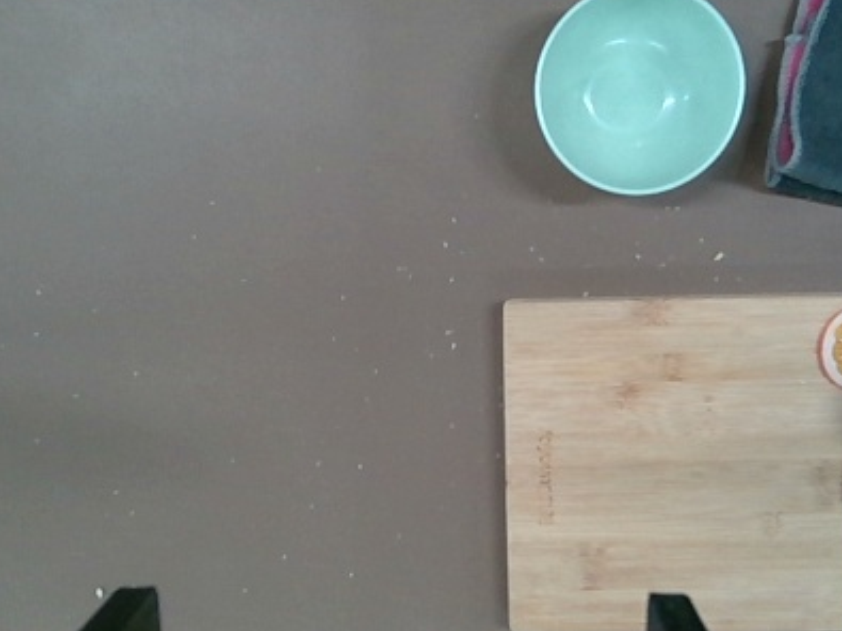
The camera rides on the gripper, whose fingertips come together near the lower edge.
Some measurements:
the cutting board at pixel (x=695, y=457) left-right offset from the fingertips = Right by 17cm
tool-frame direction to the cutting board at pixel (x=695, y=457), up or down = Down
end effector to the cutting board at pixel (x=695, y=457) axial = 38cm
